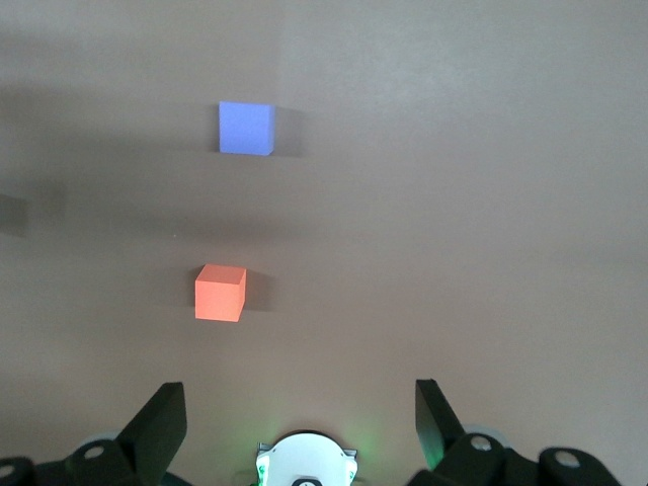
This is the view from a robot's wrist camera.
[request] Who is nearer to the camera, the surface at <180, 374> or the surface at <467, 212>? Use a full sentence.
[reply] In the depth comparison of the surface at <180, 374> and the surface at <467, 212>, the closer one is the surface at <467, 212>.
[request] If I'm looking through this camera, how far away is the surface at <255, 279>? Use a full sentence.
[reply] The estimated depth of the surface at <255, 279> from the camera is 61.3 centimetres.
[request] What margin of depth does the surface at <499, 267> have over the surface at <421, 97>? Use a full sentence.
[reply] The depth of the surface at <499, 267> exceeds that of the surface at <421, 97> by 8.6 centimetres.
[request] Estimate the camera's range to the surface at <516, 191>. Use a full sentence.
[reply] Looking through the camera, the surface at <516, 191> is about 56.6 centimetres away.
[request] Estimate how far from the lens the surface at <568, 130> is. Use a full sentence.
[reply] From where the picture was taken, the surface at <568, 130> is about 53.6 centimetres away.
